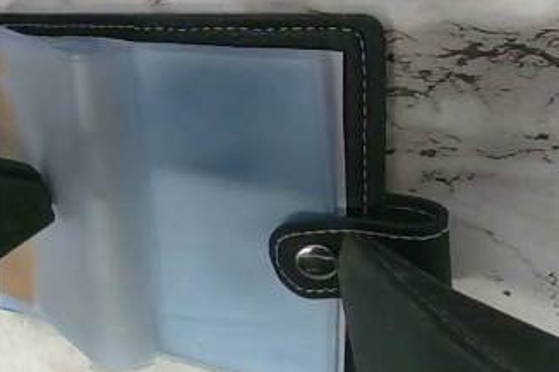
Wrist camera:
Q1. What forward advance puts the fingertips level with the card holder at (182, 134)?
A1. 0.028 m.

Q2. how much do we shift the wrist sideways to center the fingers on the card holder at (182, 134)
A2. Right: 0.004 m.

